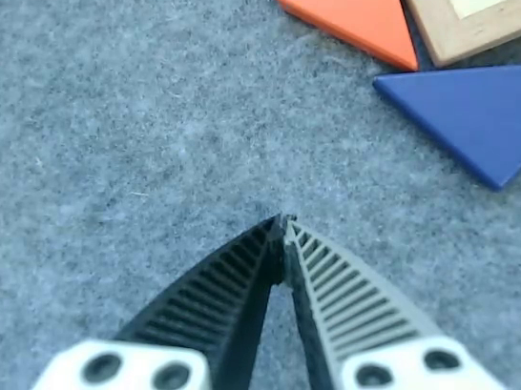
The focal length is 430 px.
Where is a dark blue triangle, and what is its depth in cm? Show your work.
Pixel: (502, 118)
Endpoints: (489, 67), (497, 189)
Apparent size = √((497 − 489)² + (189 − 67)²) = 122 px
Real size ≈ 3.4 cm
Distance = focal length × real size ÷ apparent size = 430 × 3.4 ÷ 122 = 12.0 cm
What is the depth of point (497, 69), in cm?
12.1
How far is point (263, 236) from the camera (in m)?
0.120
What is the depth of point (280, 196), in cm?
13.8
